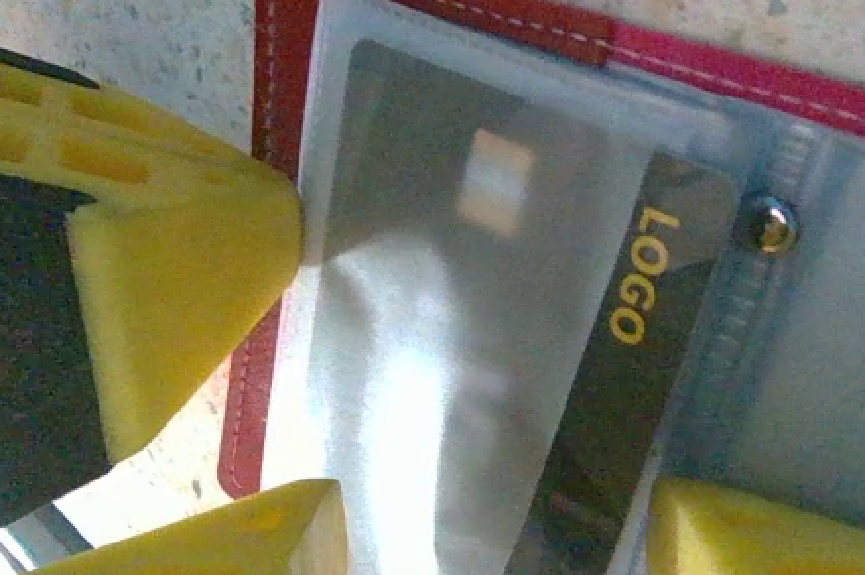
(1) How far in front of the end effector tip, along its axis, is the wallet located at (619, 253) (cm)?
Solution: 0.7
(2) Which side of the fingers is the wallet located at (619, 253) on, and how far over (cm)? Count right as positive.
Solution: 1.4
